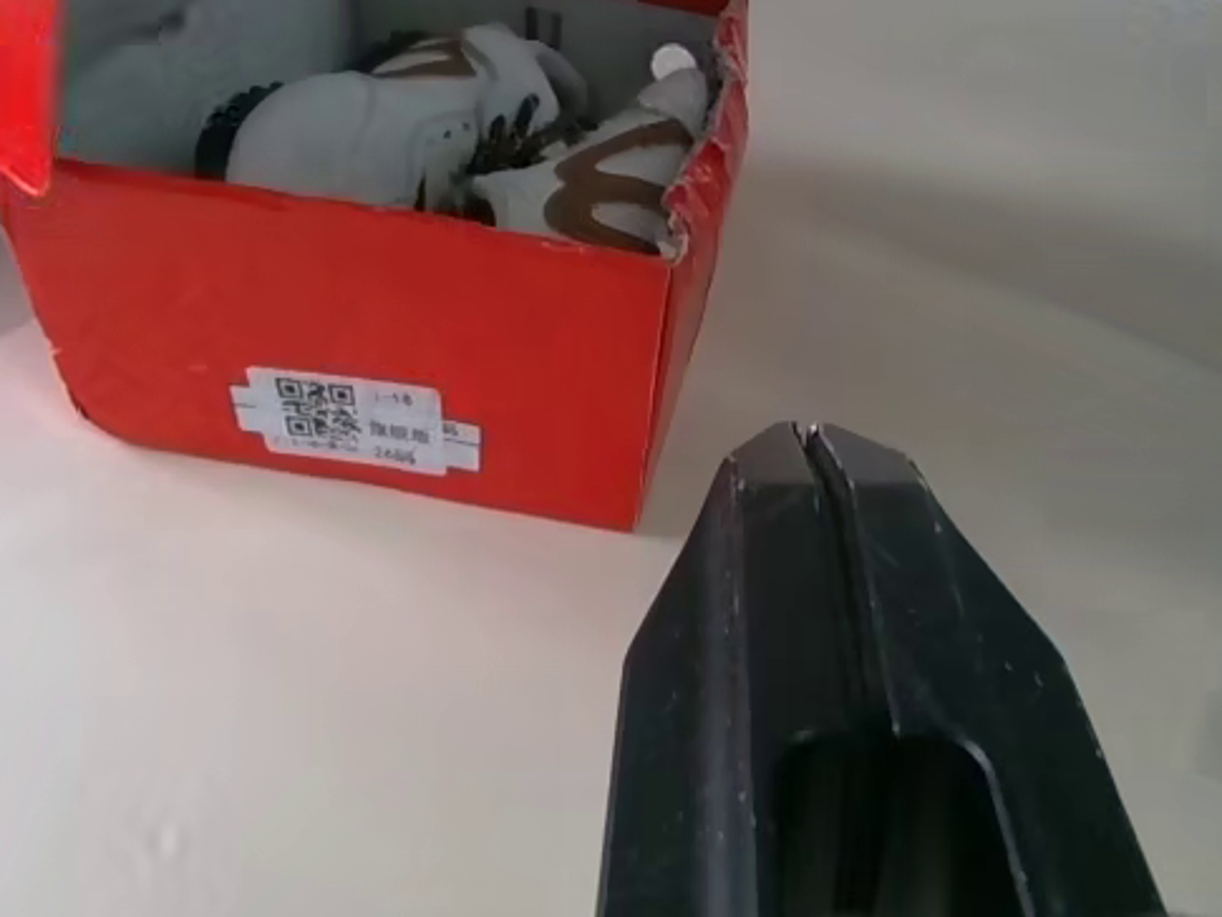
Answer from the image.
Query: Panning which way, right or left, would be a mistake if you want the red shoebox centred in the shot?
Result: right
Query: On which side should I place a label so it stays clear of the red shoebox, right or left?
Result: right
